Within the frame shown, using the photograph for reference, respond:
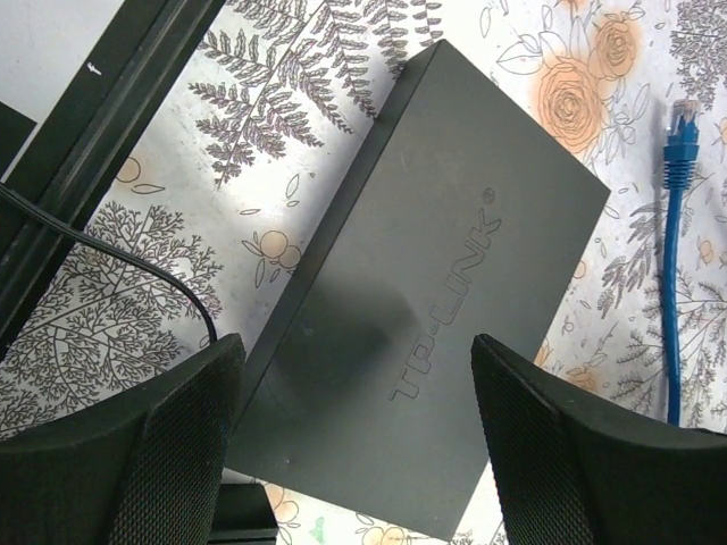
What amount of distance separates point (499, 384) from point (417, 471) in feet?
0.236

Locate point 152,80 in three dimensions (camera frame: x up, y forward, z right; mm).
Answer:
(49, 123, -53)

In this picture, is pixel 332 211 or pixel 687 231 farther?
pixel 687 231

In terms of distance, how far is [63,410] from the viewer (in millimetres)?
152

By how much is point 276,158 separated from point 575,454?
135 millimetres

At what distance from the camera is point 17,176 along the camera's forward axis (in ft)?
0.369

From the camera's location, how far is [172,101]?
15.8 cm

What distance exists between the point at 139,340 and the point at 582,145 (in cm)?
20.8

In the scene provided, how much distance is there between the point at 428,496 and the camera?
0.180m

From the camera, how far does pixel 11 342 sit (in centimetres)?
14.2

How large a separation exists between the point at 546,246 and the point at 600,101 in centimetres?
9.2

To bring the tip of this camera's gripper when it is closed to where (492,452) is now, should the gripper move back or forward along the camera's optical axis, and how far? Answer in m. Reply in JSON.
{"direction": "back", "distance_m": 0.022}

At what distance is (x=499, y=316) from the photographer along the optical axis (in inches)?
7.32

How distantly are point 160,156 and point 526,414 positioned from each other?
0.436ft

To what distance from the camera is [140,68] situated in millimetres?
120

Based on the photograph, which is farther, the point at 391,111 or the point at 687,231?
the point at 687,231

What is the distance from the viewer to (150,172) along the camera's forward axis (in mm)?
157

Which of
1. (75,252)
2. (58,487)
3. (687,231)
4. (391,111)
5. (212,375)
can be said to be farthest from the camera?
(687,231)

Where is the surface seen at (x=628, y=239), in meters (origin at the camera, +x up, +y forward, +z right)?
(0.017, 0.248, 0.136)

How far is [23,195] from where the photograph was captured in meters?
0.113

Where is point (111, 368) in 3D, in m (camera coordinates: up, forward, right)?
(-0.031, 0.157, -0.081)

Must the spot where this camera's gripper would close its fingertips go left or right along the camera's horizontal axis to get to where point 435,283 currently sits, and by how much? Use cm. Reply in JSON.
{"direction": "right", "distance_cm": 2.7}

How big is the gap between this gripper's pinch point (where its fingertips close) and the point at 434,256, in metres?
0.043

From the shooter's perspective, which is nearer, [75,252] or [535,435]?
[535,435]

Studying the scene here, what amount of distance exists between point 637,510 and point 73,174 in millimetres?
130

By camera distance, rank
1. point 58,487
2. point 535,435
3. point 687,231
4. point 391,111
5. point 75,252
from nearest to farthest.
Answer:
1. point 58,487
2. point 535,435
3. point 75,252
4. point 391,111
5. point 687,231

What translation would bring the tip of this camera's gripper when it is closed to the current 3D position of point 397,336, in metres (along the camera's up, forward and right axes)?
(-0.002, 0.019, 0.013)
